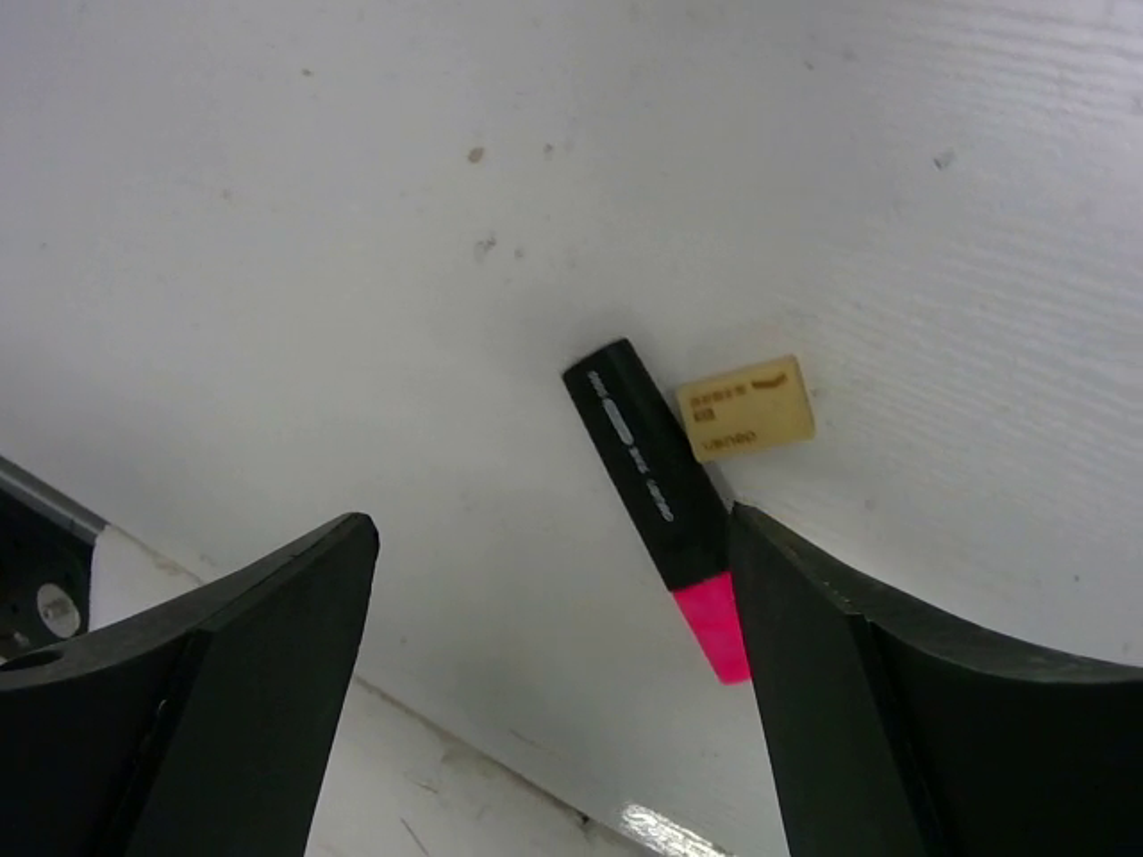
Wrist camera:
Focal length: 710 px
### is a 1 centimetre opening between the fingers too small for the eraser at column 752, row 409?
yes

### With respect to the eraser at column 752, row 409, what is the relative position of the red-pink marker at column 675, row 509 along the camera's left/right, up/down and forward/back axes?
left by 1.9 centimetres, down by 2.8 centimetres, forward by 1.3 centimetres

